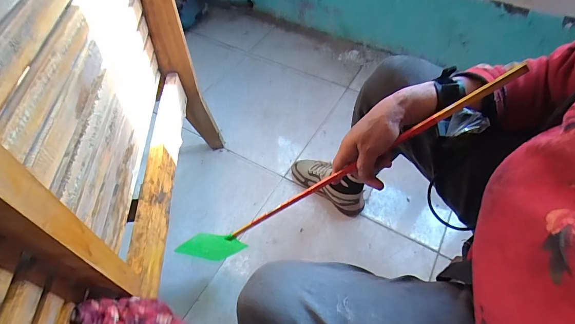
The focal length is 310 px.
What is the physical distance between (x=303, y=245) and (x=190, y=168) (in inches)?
17.33

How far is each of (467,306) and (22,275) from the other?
19.45 inches

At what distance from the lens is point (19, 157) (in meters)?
0.301

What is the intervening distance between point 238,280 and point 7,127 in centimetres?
60.9

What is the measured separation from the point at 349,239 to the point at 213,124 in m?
0.529

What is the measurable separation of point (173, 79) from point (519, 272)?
2.432 ft

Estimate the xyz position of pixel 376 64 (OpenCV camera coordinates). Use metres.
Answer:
(0.398, -0.437, 1.370)

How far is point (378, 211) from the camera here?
35.55 inches

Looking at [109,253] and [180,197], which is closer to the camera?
[109,253]

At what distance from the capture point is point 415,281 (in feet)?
1.374

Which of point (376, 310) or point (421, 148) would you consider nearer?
point (376, 310)

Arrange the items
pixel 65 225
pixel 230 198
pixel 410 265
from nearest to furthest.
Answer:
1. pixel 65 225
2. pixel 410 265
3. pixel 230 198

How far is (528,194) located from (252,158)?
82.7 centimetres

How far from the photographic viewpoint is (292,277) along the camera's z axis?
1.242 feet

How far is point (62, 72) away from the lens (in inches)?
14.44

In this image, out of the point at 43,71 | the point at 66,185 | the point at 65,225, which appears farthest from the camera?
the point at 66,185

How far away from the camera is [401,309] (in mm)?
353

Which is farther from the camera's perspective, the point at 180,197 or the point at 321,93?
the point at 321,93

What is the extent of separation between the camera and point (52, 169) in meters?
0.346

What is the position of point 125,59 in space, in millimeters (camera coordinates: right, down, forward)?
(-358, -225, 673)

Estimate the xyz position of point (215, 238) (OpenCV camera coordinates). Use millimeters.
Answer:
(-155, 165, 662)

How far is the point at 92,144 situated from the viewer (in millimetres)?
434

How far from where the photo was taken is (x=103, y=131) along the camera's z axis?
1.524 ft
